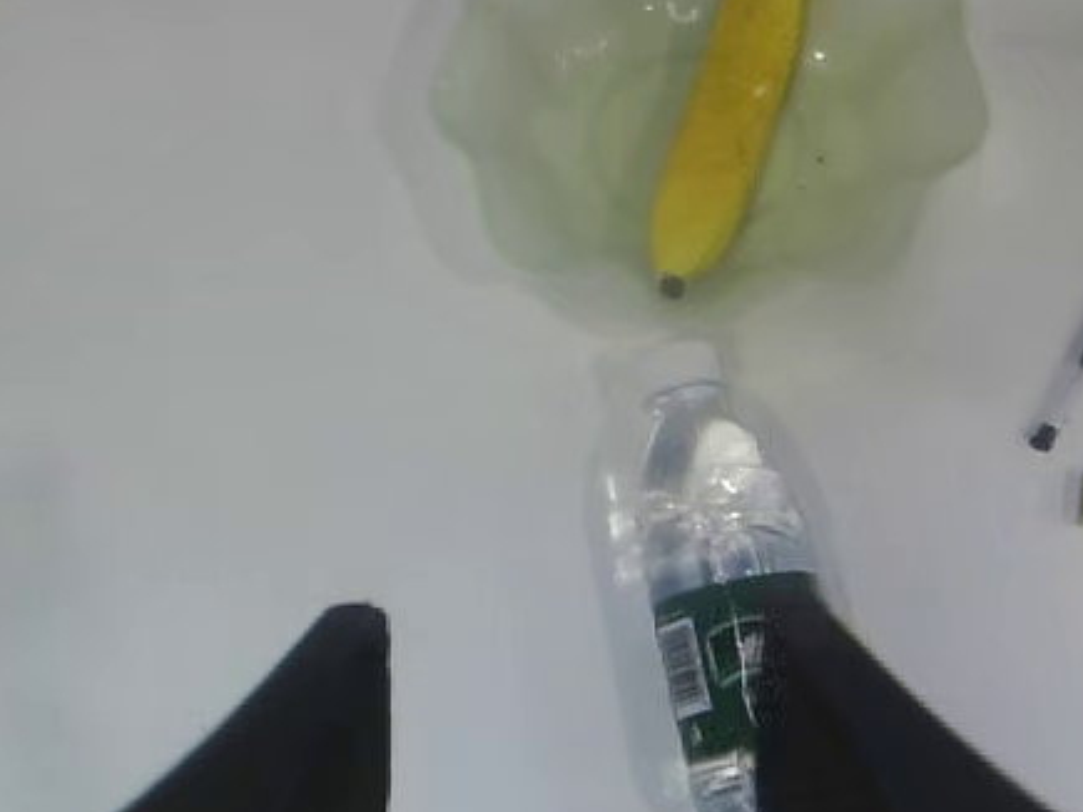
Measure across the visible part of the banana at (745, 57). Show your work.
Actual size ≈ 4.0 cm
Edge pixels: (705, 46), (794, 71)
Size in the image = √((794 − 705)² + (71 − 46)²) = 92 px
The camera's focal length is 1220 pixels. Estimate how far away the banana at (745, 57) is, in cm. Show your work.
Distance from the camera = focal length × actual size / size in the image = 1220 × 4.0 / 92 = 53.0 cm
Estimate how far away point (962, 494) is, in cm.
48.1
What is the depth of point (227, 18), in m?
0.57
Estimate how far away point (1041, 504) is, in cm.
47.9
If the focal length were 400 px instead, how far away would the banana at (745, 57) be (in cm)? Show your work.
Distance from the camera = focal length × actual size / size in the image = 400 × 4.0 / 92 = 17.4 cm
